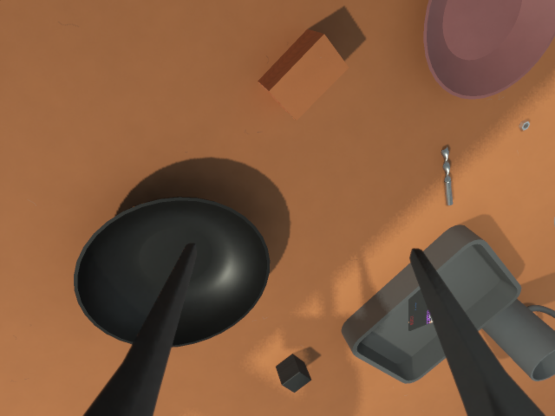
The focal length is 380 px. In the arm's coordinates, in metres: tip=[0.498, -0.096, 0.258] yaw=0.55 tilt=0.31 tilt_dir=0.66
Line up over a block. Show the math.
Block: at (303, 73)
Going straight down, the gripper lands at: (220, 110)
Error right in the picture: about 0.063 m
Error up in the picture: about 0.035 m
Picture right, in the arm's axes = (cos(yaw), sin(yaw)) = (cos(0.55), sin(0.55)) = (0.853, 0.523)
Picture up, in the arm's axes = (-sin(yaw), cos(yaw)) = (-0.523, 0.853)
Move = error right * picture right + error up * picture up = 0.063 * (0.853, 0.523) + 0.035 * (-0.523, 0.853) = (0.035, 0.063) m
Target = tip + move = (0.498, -0.096) + (0.035, 0.063) = (0.533, -0.033) m
Length of the move = sqrt(0.035^2 + 0.063^2) = 0.072 m
Lined up before moving (within 0.02 m)? 0.072 >= 0.02, so no
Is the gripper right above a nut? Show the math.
Nut: at (525, 124)
Going straight down, the gripper lands at: (220, 110)
Error right in the picture: about 0.357 m
Error up in the picture: about -0.042 m
Picture right, in the arm's axes = (cos(yaw), sin(yaw)) = (cos(0.55), sin(0.55)) = (0.853, 0.523)
Picture up, in the arm's axes = (-sin(yaw), cos(yaw)) = (-0.523, 0.853)
Move = error right * picture right + error up * picture up = 0.357 * (0.853, 0.523) + (-0.042) * (-0.523, 0.853) = (0.326, 0.151) m
Target = tip + move = (0.498, -0.096) + (0.326, 0.151) = (0.824, 0.055) m
Length of the move = sqrt(0.326^2 + 0.151^2) = 0.359 m
Lined up (within 0.02 m)? 0.359 >= 0.02, so no
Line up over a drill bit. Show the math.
Drill bit: at (447, 178)
Going straight down, the gripper lands at: (220, 110)
Error right in the picture: about 0.262 m
Error up in the picture: about -0.097 m
Picture right, in the arm's axes = (cos(yaw), sin(yaw)) = (cos(0.55), sin(0.55)) = (0.853, 0.523)
Picture up, in the arm's axes = (-sin(yaw), cos(yaw)) = (-0.523, 0.853)
Move = error right * picture right + error up * picture up = 0.262 * (0.853, 0.523) + (-0.097) * (-0.523, 0.853) = (0.274, 0.054) m
Target = tip + move = (0.498, -0.096) + (0.274, 0.054) = (0.772, -0.042) m
Length of the move = sqrt(0.274^2 + 0.054^2) = 0.279 m
Lined up before moving (within 0.02 m)? 0.279 >= 0.02, so no
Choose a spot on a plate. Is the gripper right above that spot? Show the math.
Plate: at (486, 42)
Going straight down, the gripper lands at: (220, 110)
Error right in the picture: about 0.266 m
Error up in the picture: about 0.049 m
Picture right, in the arm's axes = (cos(yaw), sin(yaw)) = (cos(0.55), sin(0.55)) = (0.853, 0.523)
Picture up, in the arm's axes = (-sin(yaw), cos(yaw)) = (-0.523, 0.853)
Move = error right * picture right + error up * picture up = 0.266 * (0.853, 0.523) + 0.049 * (-0.523, 0.853) = (0.201, 0.181) m
Target = tip + move = (0.498, -0.096) + (0.201, 0.181) = (0.699, 0.085) m
Length of the move = sqrt(0.201^2 + 0.181^2) = 0.270 m
Lined up (within 0.02 m)? 0.270 >= 0.02, so no
